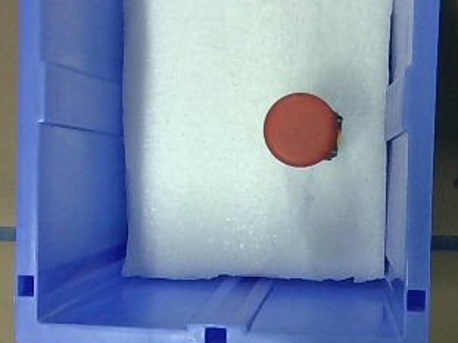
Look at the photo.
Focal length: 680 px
Input: Do you know how wide the red button is? Roughly is fine.
Output: 0.04 metres
